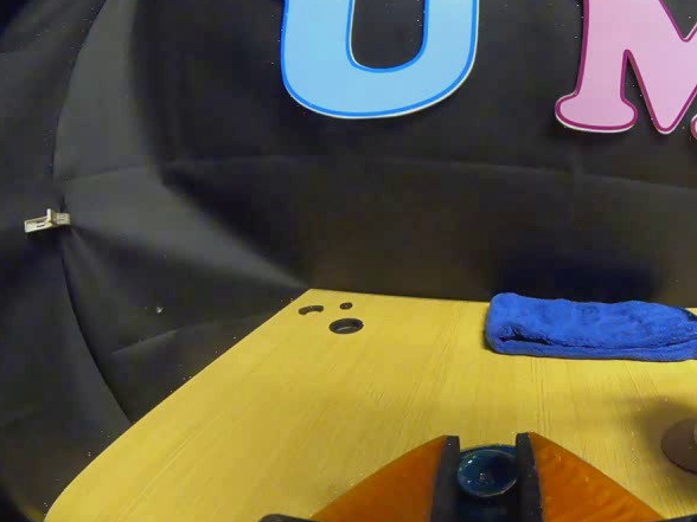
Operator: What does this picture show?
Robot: It shows a gripper's view of a yellowish wooden table with a folded blue cloth on it, in front of a black backdrop with big colorful letters.
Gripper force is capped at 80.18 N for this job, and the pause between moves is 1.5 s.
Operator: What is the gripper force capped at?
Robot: 80.18 N
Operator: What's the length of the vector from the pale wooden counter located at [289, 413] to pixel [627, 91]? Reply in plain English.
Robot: Somewhere around 62.1 cm.
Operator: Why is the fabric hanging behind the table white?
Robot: The fabric behind the table is black, not white.
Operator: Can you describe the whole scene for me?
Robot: A light yellow wooden table stands in front of black fabric, with a folded blue cloth on it and part of a brown object at the right edge. Large blue and pink letters hang on the fabric above, and a small clip holds it at the left. Orange gripper fingers with a dark part between them reach in from the bottom.
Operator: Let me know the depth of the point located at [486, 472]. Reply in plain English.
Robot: Around 9.5 cm.
